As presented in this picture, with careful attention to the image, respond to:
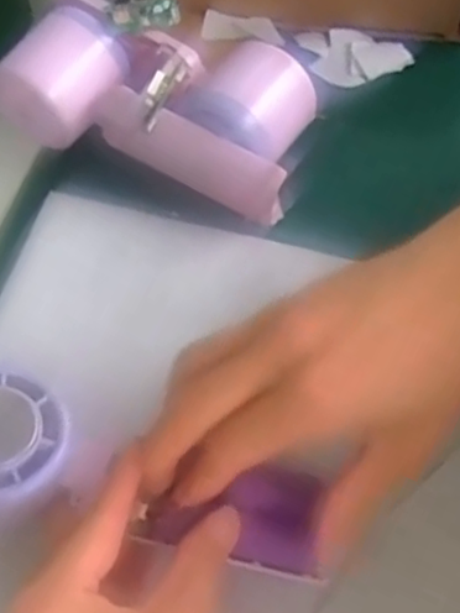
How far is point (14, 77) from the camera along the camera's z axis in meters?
0.418

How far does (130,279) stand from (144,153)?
73 mm

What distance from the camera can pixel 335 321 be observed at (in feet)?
0.928

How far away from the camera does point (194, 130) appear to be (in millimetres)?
405

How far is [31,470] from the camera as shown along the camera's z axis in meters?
0.303

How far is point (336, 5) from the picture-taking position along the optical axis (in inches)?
18.73

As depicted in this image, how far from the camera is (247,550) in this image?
0.324 m

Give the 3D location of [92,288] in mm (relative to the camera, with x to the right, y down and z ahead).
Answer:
(-66, -9, 389)

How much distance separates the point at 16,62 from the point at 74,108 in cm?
3.8

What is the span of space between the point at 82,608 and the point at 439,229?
0.601 feet

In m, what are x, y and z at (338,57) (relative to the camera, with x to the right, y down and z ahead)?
(0.062, -0.143, 0.471)

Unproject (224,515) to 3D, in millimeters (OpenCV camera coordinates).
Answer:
(-2, 80, 316)

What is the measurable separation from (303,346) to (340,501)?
0.060 meters

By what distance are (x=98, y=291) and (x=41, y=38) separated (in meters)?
0.141

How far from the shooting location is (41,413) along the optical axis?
0.312 m

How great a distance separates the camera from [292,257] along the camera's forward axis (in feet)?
1.316

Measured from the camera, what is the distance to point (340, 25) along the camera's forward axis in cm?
48.7
